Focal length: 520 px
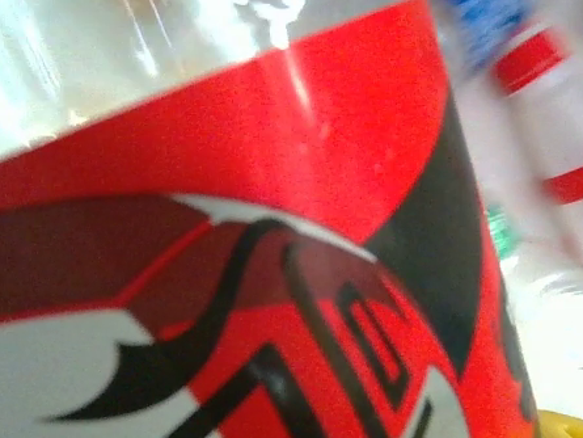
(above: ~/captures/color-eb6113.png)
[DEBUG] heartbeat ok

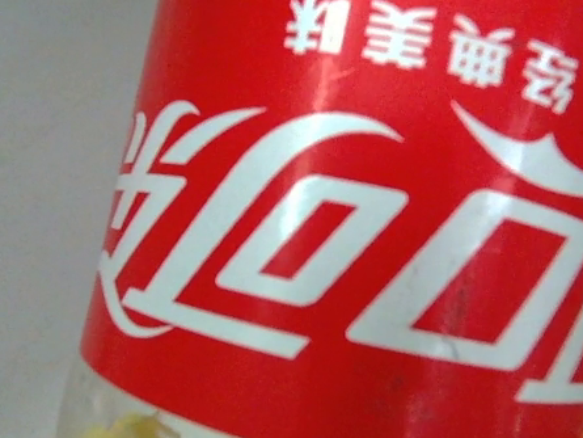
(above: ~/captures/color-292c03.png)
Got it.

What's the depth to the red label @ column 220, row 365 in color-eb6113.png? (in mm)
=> about 50 mm
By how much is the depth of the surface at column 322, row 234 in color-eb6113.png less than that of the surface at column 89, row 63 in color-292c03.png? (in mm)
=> 226 mm
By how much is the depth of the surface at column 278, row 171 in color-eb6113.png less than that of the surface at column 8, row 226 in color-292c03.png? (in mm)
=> 179 mm
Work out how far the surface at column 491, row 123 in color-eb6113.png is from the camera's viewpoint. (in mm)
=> about 253 mm
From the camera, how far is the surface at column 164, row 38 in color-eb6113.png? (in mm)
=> about 217 mm
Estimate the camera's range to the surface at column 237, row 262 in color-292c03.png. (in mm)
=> about 53 mm
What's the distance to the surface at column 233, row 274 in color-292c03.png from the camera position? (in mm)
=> about 53 mm
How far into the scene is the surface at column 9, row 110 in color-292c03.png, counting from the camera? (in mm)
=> about 257 mm
